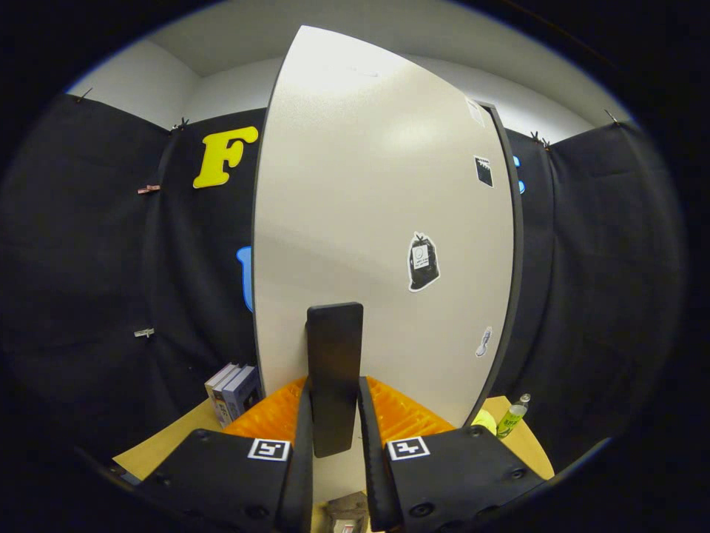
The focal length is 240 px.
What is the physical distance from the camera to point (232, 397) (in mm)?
430

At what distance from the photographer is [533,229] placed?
83.1 centimetres

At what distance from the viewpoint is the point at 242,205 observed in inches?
29.35

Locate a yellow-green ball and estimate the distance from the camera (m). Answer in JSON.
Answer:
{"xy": [484, 420], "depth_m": 0.455}

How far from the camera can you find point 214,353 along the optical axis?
792 millimetres

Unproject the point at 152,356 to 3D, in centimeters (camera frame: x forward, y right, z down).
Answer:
(67.0, -83.0, 41.8)

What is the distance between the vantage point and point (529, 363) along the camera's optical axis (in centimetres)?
84.5

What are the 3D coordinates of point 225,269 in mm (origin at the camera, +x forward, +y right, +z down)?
(770, -456, 10)

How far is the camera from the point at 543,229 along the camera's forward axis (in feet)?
2.715

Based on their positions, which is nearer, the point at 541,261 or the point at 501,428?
the point at 501,428

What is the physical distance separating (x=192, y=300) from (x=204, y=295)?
0.204ft

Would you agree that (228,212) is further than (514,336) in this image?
No

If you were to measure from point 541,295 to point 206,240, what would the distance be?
1403 mm

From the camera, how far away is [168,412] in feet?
2.110

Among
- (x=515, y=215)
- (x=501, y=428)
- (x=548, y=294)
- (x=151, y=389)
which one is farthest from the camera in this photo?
(x=548, y=294)

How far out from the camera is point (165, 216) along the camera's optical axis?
2.339ft

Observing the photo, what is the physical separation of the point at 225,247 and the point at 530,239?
120.6cm

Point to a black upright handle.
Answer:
(334, 333)

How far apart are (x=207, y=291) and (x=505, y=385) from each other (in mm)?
1417
